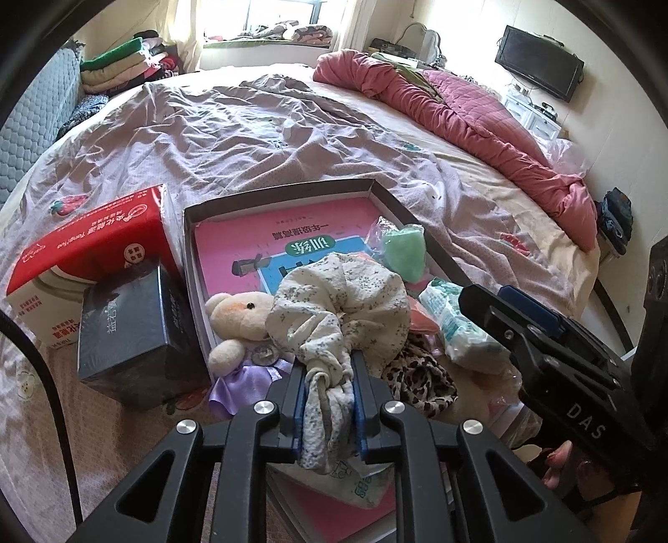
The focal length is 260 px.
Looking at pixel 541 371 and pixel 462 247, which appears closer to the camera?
pixel 541 371

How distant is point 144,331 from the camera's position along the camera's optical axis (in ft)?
0.366

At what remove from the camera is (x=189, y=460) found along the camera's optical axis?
0.170 feet

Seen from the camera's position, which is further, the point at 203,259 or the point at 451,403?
the point at 203,259

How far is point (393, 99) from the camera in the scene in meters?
0.704

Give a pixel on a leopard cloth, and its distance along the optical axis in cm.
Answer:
[418, 380], 13.0 cm

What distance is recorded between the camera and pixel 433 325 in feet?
0.505

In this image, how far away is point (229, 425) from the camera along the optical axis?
6.9 cm

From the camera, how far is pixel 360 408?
3.15 inches

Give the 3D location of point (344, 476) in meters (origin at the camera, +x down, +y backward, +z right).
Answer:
(0.100, -0.114, 0.007)

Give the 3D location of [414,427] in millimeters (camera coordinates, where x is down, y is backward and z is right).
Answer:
(41, -68, 26)

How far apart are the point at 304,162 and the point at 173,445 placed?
0.347 metres

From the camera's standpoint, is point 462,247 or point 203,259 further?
point 462,247

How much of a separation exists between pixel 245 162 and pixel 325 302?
0.303 metres

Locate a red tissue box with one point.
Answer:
(92, 242)

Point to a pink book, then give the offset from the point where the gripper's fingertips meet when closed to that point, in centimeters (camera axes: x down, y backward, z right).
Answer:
(251,234), offset (-9.0, -10.3, -7.7)

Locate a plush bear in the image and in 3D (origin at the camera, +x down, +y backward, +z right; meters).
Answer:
[238,313], at (0.013, -0.144, -0.055)

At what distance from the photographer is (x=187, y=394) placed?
155 millimetres

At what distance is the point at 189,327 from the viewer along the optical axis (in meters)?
0.153

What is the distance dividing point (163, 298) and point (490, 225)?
42.8 centimetres

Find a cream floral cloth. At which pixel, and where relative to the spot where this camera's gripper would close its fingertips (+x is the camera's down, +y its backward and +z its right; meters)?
(342,301), offset (-0.031, 0.011, 0.006)

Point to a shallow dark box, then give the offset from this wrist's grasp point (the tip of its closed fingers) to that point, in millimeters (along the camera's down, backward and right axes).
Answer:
(276, 190), offset (-141, -118, -57)

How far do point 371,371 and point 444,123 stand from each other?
0.806 meters
